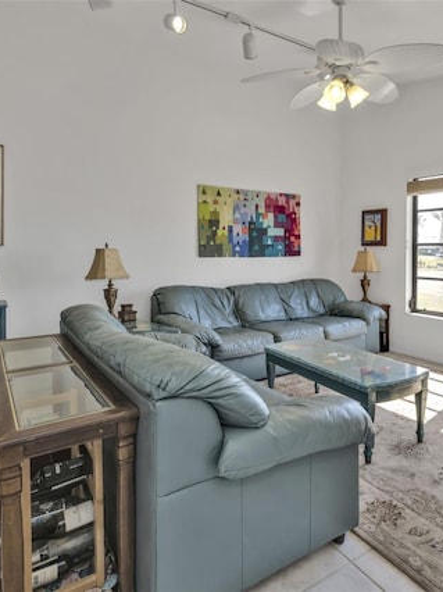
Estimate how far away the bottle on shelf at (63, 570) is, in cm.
142.2
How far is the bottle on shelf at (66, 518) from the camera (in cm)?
144.3
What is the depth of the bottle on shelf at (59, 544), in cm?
143.6
